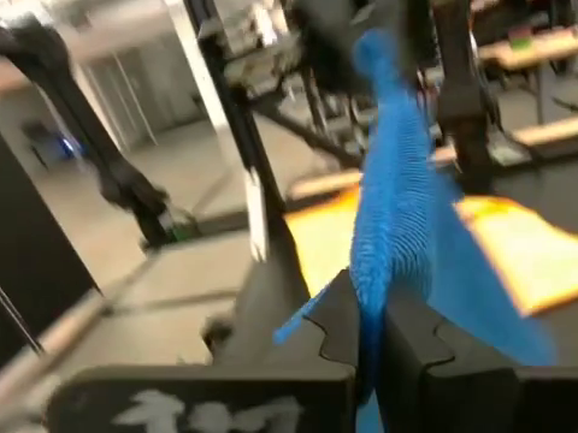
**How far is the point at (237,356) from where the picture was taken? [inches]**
16.4

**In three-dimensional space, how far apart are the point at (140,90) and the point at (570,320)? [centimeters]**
479.6

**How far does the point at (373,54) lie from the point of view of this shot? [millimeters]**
170

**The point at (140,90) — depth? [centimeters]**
446.9

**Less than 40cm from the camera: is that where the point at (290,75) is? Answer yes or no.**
Yes

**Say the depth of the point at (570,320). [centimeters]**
31.6

